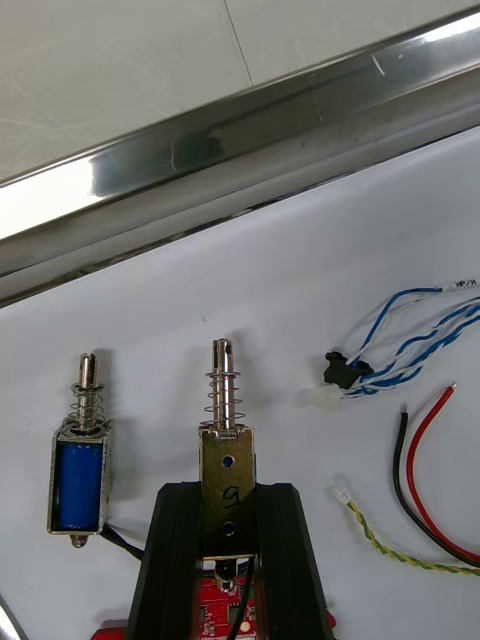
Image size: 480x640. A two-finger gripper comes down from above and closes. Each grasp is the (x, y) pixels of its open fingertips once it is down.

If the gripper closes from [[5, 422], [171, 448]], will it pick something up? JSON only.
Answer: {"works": true}

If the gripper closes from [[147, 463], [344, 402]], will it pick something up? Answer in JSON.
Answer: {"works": false, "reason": "misses"}

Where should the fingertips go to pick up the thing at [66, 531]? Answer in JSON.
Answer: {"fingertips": [[24, 440], [150, 448]]}

